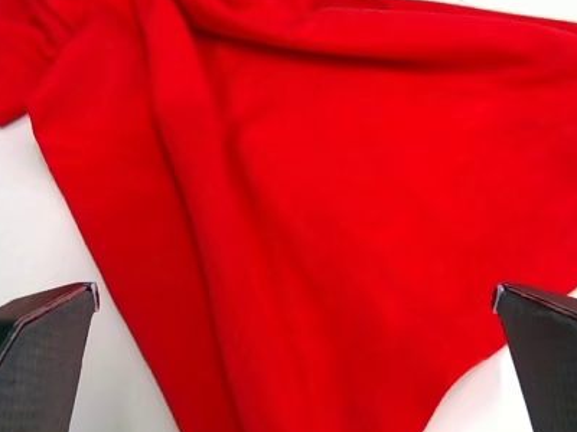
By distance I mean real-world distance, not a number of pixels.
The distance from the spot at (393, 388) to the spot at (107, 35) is 8.8 inches.
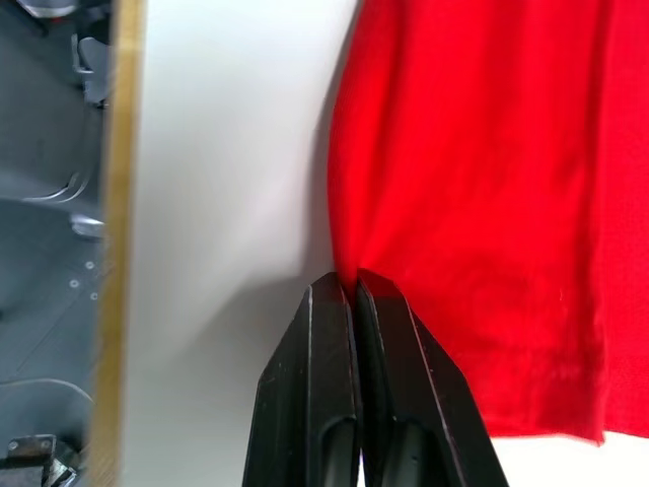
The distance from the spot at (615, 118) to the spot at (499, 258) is 2.2 inches.
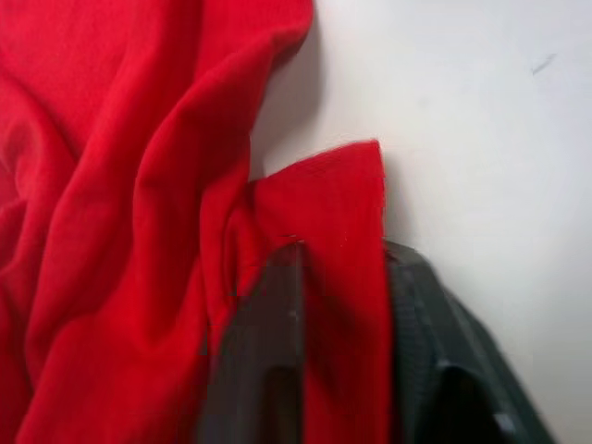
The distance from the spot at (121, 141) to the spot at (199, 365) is 2.6 inches.
